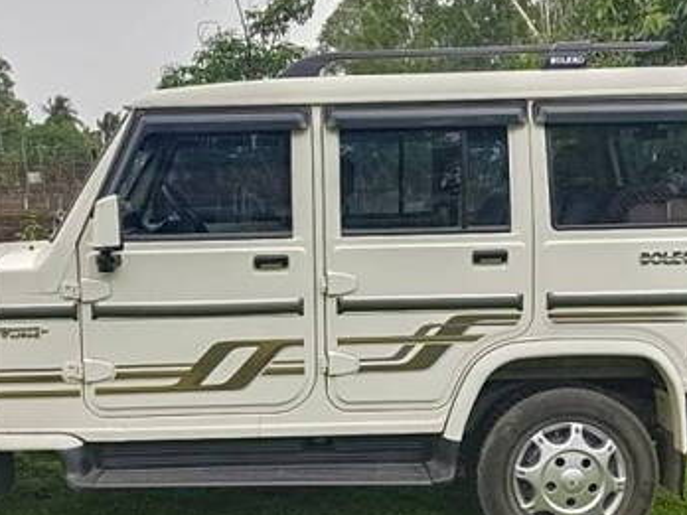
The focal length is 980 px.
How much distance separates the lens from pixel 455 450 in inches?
163

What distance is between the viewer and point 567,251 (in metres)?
4.10

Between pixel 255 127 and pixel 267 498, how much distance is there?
1994 millimetres

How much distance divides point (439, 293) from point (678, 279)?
3.20 feet

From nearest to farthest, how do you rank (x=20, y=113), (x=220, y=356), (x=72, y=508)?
(x=220, y=356)
(x=72, y=508)
(x=20, y=113)

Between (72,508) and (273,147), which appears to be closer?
(273,147)

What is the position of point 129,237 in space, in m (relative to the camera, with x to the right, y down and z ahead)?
(-0.88, -0.08, 3.96)

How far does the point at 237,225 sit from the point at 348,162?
524 mm

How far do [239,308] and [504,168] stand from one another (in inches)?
48.5

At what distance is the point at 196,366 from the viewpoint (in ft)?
13.2

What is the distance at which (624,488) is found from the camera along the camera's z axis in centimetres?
419

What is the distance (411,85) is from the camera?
409cm

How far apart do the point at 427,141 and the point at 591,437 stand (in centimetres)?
142

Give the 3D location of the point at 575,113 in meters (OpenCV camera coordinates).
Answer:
(0.95, -0.59, 4.14)

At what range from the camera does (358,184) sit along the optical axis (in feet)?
13.4

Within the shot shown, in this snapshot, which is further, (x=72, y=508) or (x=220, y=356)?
(x=72, y=508)

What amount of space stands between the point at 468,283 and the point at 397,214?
406 millimetres

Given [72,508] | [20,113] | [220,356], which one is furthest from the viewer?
[20,113]

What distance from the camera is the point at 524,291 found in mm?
4090

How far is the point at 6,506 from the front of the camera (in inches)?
190

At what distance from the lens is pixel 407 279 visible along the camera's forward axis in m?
4.05

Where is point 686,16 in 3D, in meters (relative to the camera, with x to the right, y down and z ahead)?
(4.07, -2.87, 12.12)

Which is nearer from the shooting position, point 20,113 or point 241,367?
point 241,367
